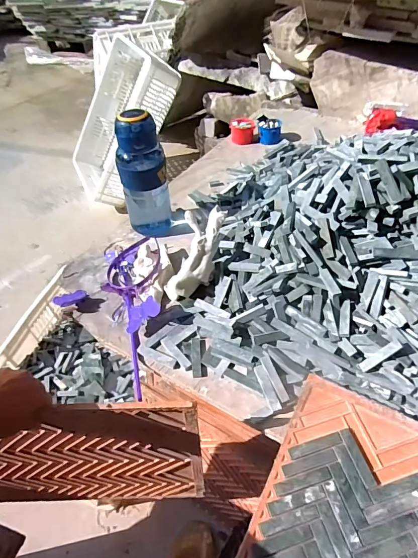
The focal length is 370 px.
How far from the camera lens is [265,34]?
3.993 feet

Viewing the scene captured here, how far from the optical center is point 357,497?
0.399 meters

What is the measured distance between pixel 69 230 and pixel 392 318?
112.8 centimetres

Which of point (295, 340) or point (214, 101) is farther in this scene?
point (214, 101)

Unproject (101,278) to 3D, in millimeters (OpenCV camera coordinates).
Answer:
(-190, -1, 659)

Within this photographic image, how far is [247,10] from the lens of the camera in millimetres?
1180

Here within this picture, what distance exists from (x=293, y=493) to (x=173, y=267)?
41.5 centimetres

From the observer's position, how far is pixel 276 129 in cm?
96.4

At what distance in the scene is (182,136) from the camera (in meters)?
1.966

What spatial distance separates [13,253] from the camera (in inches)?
52.54

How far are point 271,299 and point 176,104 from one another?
1.648 m

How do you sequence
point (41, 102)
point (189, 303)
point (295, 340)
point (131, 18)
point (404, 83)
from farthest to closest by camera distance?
1. point (131, 18)
2. point (41, 102)
3. point (404, 83)
4. point (189, 303)
5. point (295, 340)

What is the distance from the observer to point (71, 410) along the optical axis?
401 millimetres

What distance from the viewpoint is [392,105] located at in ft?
3.094

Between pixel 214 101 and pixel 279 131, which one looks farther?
pixel 214 101

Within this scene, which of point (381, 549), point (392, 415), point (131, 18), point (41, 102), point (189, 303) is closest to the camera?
point (381, 549)

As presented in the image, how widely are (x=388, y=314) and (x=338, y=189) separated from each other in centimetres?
19.3

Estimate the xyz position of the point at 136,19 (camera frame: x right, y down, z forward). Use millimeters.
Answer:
(-458, -1635, 2355)

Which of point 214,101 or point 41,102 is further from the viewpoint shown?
point 41,102

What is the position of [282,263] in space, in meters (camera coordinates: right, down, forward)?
(0.112, -0.024, 0.574)

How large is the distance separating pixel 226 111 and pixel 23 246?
0.878 m

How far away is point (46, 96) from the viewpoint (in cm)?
211.5

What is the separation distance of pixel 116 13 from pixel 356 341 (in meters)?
2.637
